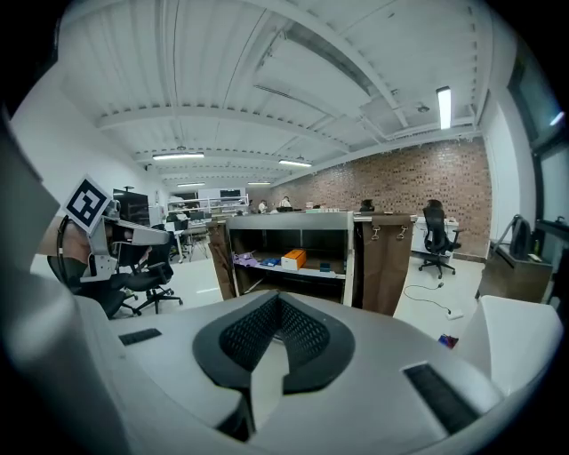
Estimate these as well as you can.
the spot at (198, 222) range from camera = 14 feet.
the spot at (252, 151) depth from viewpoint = 12 feet.
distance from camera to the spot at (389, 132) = 7 feet.
